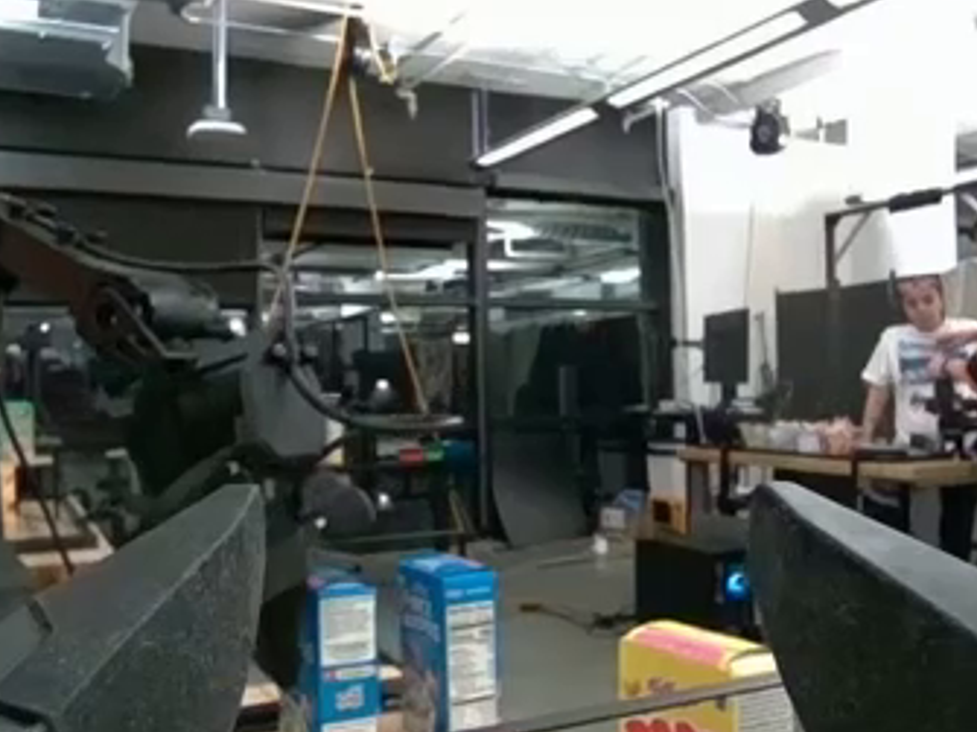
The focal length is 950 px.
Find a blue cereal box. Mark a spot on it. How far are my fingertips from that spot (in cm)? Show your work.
Where the fingertips would meet: at (534, 534), depth ~ 10.9 cm
Blue cereal box: at (325, 713), depth ~ 61.8 cm
Forward = object depth - fingertip depth = 61.8 - 10.9 = 50.9 cm
Right of the fingertips ~ -8.6 cm
Down from the fingertips ~ 20.3 cm
Distance = sqrt(forward**2 + right**2 + down**2) = sqrt(50.9**2 + (-8.6)**2 + 20.3**2) = 55.5 cm
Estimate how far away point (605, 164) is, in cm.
509.6
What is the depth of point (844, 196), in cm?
487.9
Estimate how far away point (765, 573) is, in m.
0.103
